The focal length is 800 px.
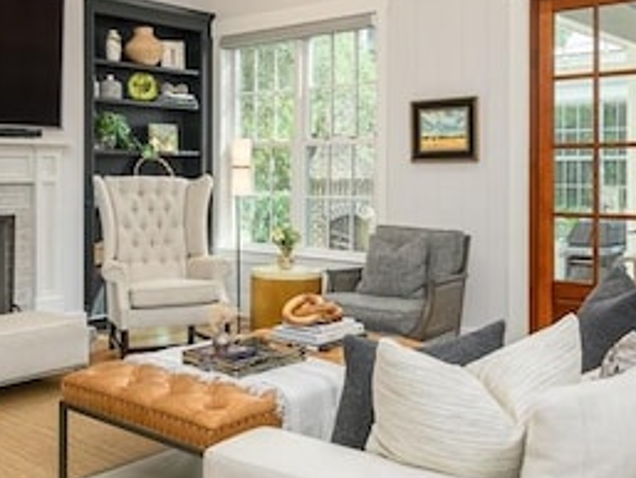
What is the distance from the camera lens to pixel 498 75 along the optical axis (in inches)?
189

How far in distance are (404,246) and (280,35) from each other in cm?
201

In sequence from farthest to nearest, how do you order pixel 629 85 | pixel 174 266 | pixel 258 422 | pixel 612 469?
pixel 174 266 → pixel 629 85 → pixel 258 422 → pixel 612 469

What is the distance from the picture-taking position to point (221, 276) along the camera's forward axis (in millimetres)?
5268

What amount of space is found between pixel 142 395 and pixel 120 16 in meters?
3.79

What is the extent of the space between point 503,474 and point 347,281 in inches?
139

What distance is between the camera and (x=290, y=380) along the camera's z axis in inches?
113

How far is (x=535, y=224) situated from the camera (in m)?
4.75

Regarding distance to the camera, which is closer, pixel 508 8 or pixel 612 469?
pixel 612 469

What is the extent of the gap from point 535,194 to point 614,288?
2.22 m

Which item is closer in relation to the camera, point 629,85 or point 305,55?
point 629,85

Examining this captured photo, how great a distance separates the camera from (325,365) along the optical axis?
3.11 metres

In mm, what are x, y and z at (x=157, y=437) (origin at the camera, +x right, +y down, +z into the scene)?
(-516, 626, 2563)

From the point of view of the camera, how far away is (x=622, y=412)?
1.43m

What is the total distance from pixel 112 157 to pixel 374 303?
8.47ft

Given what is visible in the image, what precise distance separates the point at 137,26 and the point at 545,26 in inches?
121

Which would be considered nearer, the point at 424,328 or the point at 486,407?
the point at 486,407

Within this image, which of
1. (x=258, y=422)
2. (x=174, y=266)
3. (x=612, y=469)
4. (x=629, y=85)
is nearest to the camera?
(x=612, y=469)

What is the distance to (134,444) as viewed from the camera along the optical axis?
332 centimetres

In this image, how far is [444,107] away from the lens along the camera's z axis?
197 inches

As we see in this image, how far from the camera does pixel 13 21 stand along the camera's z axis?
483 cm

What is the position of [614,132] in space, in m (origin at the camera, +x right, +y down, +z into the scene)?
(1.62, -0.59, 4.49)

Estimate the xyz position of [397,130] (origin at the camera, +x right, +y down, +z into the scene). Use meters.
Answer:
(0.51, -0.73, 5.29)
